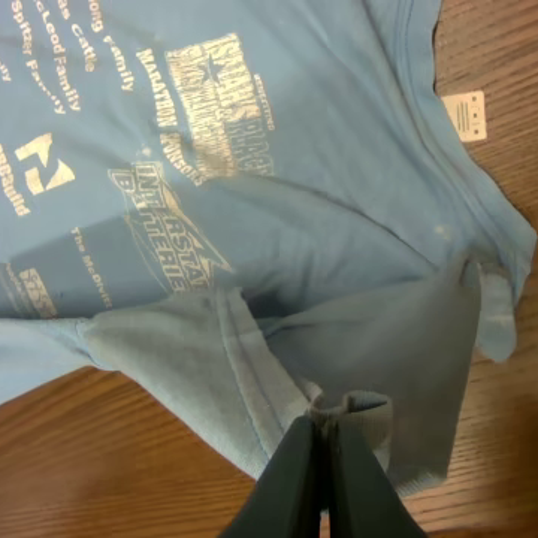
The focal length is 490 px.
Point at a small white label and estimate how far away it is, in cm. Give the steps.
Pixel: (465, 103)
Endpoints: (462, 95), (470, 140)
Span in pixels = √((470 − 462)² + (140 − 95)²) = 46 px
True span ≈ 2.5 cm
Depth = focal length × true span ÷ span in pixels = 490 × 2.5 ÷ 46 = 26.6 cm
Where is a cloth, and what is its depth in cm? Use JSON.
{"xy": [17, 350], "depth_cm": 39.0}
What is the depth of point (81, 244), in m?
0.35
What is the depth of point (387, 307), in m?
0.29
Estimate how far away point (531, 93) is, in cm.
25.3
